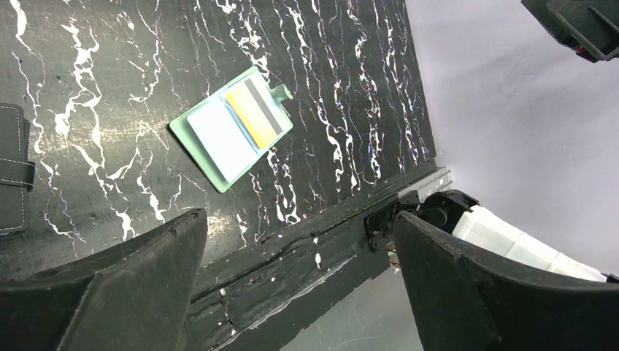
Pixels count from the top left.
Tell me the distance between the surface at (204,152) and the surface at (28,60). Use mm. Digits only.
179
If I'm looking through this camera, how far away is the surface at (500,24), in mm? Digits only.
671
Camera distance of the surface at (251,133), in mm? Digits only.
424
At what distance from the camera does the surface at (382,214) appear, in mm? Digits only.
615
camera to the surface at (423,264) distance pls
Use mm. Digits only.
113
